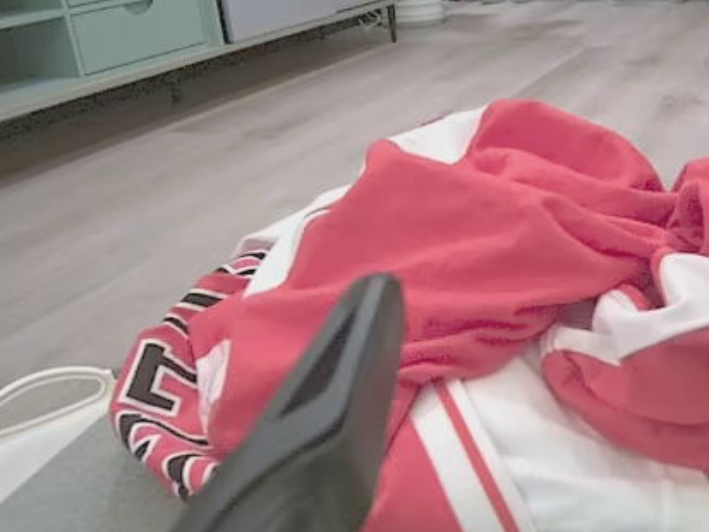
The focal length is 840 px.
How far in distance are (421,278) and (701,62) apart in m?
2.432

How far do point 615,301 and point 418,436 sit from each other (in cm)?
7.4

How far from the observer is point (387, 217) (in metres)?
0.293

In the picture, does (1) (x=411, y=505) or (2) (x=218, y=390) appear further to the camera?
(2) (x=218, y=390)

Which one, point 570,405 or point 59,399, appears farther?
point 59,399

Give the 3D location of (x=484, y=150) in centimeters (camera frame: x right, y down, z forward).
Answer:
(5.4, -4.8, 34.7)

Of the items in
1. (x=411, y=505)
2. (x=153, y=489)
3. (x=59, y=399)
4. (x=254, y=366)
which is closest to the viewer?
(x=411, y=505)

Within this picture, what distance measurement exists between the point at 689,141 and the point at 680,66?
78.9 cm

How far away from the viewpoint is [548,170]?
294 mm

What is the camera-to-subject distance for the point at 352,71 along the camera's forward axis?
106.34 inches

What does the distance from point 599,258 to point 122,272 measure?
1.312 m

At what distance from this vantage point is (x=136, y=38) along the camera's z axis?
2162mm

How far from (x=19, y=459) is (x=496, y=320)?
0.668 meters

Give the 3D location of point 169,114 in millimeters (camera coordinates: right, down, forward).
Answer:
(-479, -410, 2413)

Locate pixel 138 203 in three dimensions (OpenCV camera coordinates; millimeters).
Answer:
(-408, -125, 1787)

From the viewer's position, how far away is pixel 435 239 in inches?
11.11

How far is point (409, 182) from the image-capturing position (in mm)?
292

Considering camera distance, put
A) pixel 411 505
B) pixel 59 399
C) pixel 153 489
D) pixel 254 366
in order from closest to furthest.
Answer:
pixel 411 505, pixel 254 366, pixel 153 489, pixel 59 399

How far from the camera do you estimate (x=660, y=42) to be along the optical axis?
8.804ft

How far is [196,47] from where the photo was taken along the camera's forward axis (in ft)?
7.588

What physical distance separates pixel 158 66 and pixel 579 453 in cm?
209.4

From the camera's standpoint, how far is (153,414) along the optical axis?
317mm
